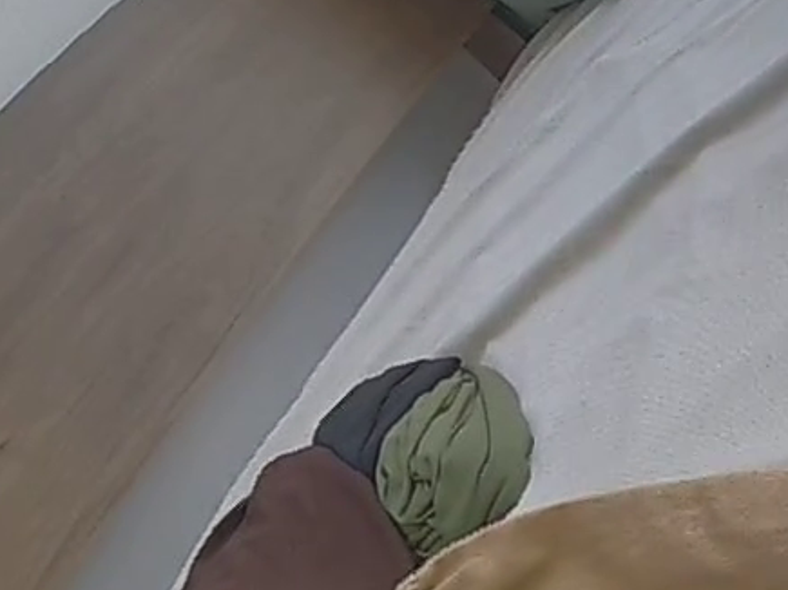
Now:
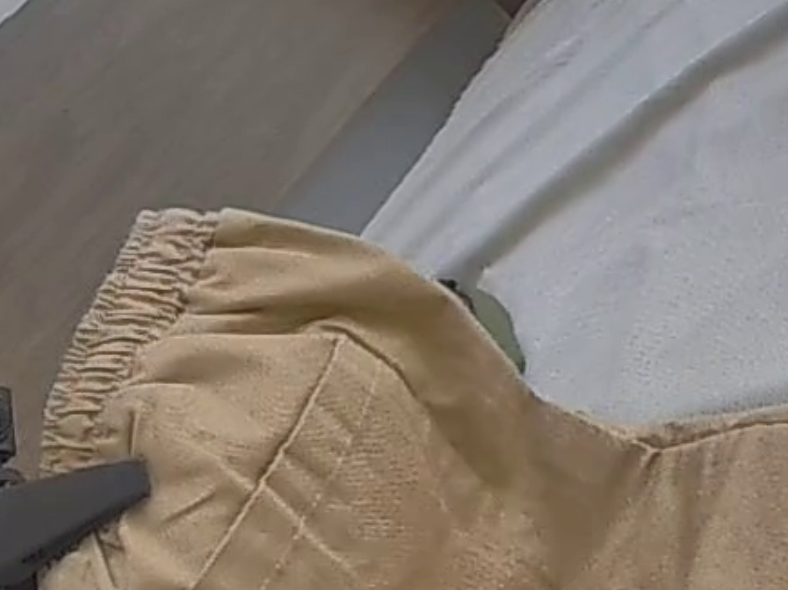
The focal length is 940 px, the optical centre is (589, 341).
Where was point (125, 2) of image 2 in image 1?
[118, 86]
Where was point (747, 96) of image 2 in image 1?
[737, 164]
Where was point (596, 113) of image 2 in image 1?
[589, 181]
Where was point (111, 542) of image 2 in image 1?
moved
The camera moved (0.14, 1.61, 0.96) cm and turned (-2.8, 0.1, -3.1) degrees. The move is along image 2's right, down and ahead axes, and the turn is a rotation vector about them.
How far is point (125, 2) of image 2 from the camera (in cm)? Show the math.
Same point in image 1: (118, 86)
Lens distortion: too large to triangulate
Depth ~ 104.6 cm
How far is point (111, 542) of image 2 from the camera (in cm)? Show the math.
Same point in image 1: it moved, so can't triangulate
Depth ~ 25.0 cm
